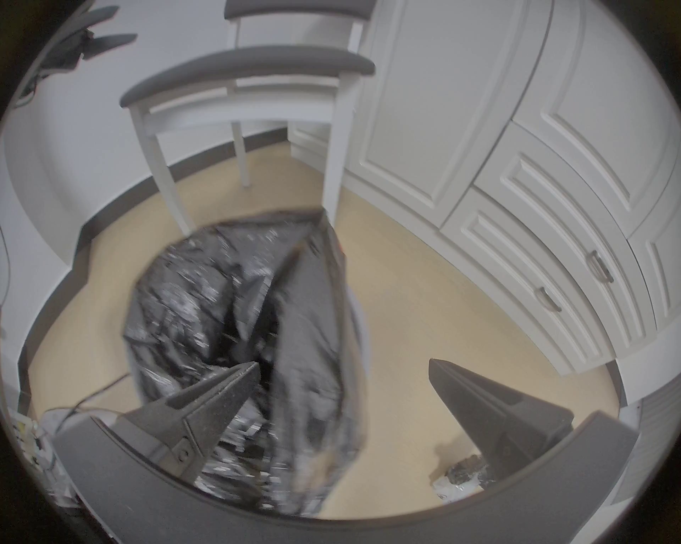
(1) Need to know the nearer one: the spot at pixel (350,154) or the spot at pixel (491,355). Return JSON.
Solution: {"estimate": "spot at pixel (491,355)"}
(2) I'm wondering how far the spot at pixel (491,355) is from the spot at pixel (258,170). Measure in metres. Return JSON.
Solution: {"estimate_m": 1.11}
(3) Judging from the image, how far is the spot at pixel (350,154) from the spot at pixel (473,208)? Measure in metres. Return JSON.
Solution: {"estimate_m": 0.44}
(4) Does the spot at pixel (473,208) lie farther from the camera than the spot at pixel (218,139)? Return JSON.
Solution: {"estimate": false}
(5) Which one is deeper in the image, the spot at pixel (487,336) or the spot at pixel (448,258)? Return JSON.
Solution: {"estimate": "spot at pixel (448,258)"}
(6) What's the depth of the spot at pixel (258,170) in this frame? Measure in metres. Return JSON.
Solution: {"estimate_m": 0.73}
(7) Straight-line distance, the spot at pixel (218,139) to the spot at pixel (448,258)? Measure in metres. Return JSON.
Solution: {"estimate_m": 1.14}
